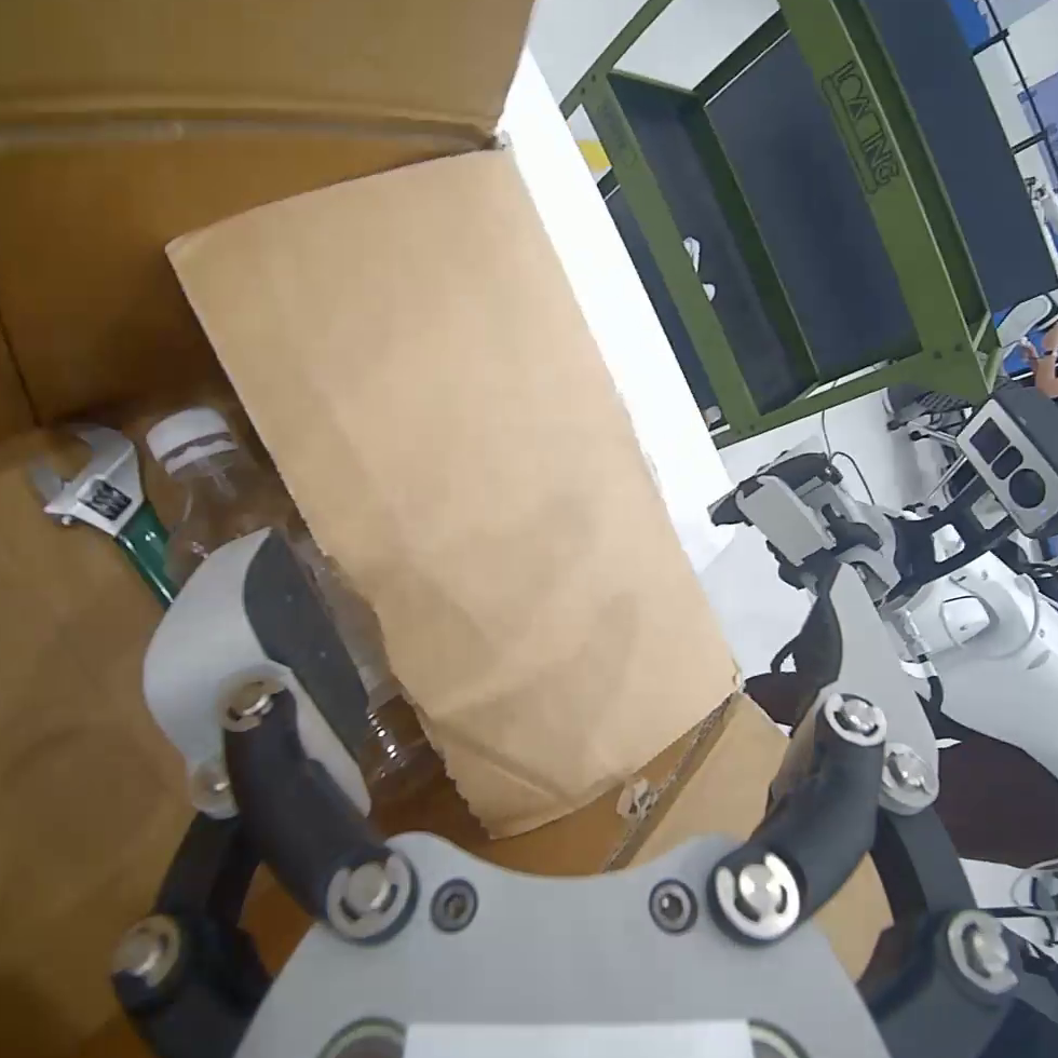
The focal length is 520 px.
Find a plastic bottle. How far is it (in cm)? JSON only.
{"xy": [230, 496], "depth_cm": 22.6}
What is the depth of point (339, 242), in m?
0.17
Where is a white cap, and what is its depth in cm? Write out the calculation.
Position in the image: (197, 432)
Edges: (151, 452), (225, 423)
Size in pixels = sqrt((225 - 151)^2 + (452 - 423)^2) = 79 px
Actual size: about 3.1 cm
Depth = focal length * actual size / size in pixels = 520 * 3.1 / 79 = 20.4 cm
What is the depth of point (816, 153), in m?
1.09
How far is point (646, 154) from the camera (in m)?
0.91
